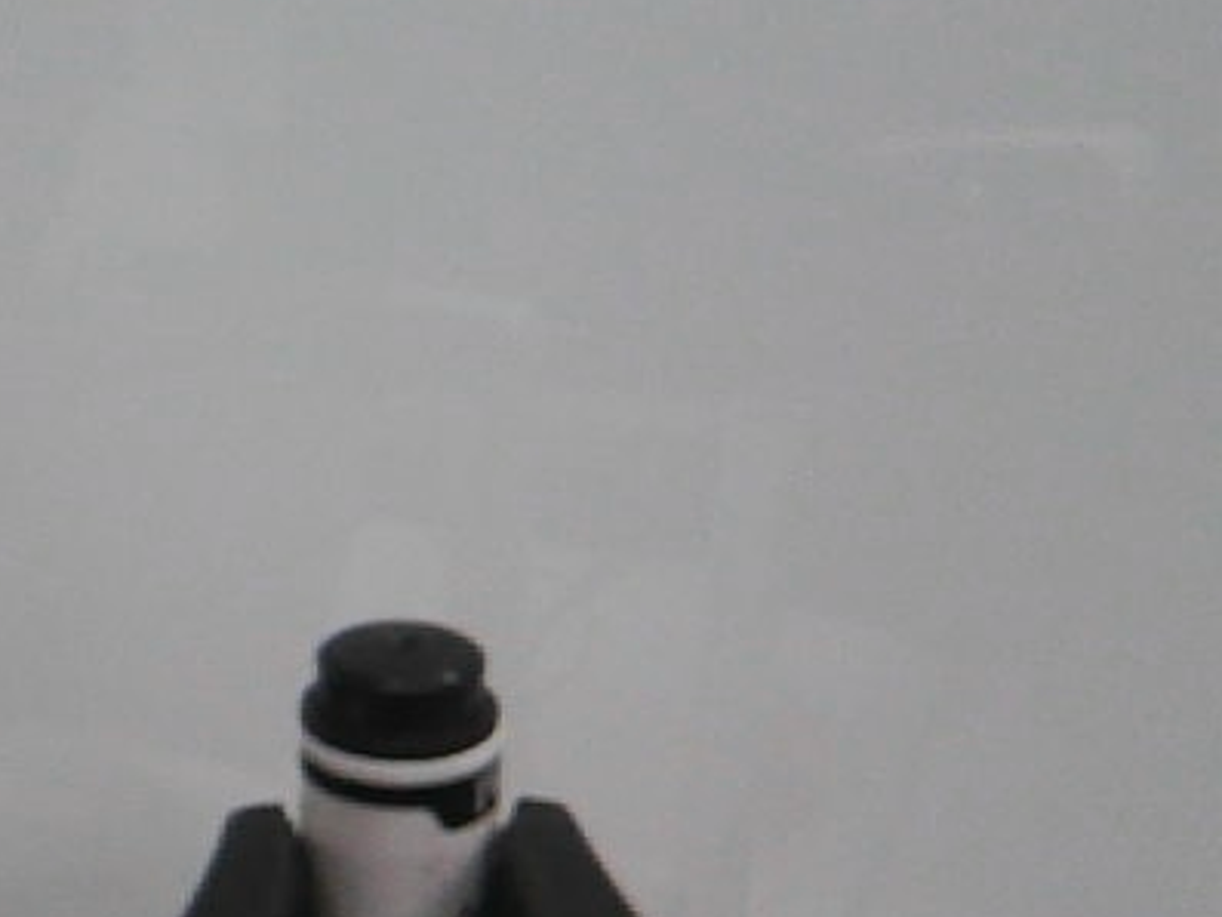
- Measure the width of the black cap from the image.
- about 1.3 centimeters
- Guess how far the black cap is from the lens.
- about 11.1 centimeters
